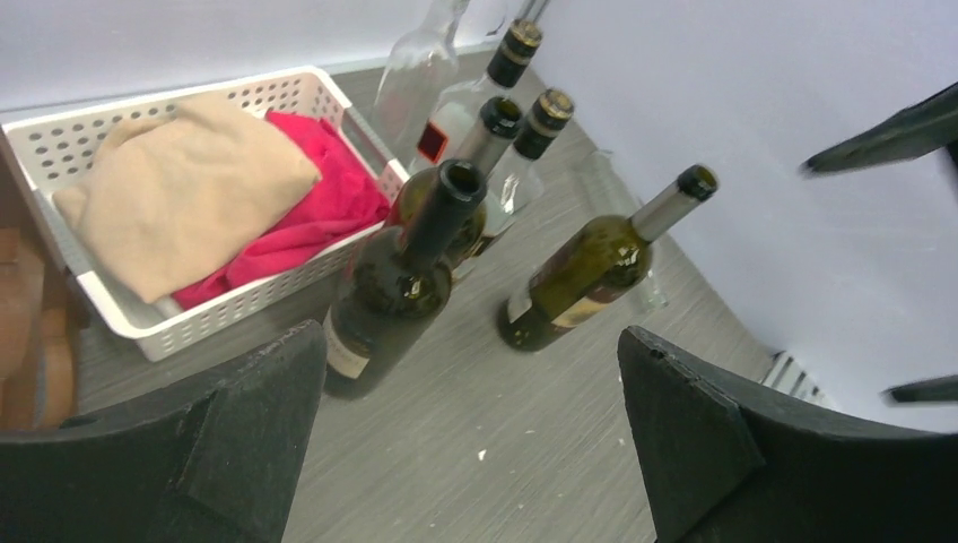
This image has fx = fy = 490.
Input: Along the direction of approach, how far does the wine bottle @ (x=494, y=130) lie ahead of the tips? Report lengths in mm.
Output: around 181mm
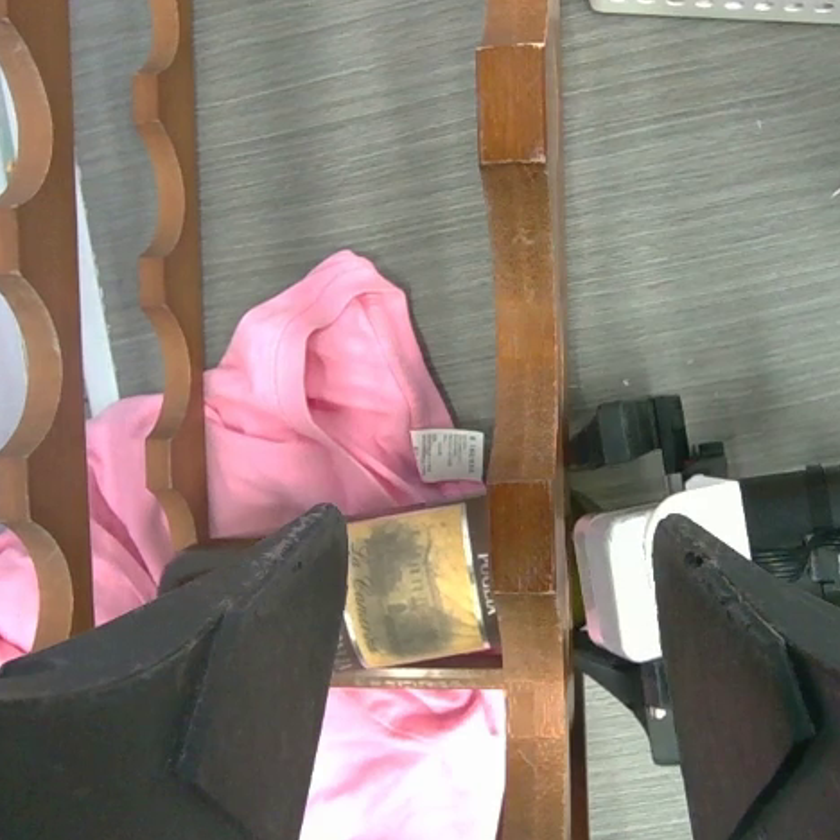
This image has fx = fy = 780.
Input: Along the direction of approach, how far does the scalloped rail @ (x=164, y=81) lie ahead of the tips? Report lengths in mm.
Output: around 324mm
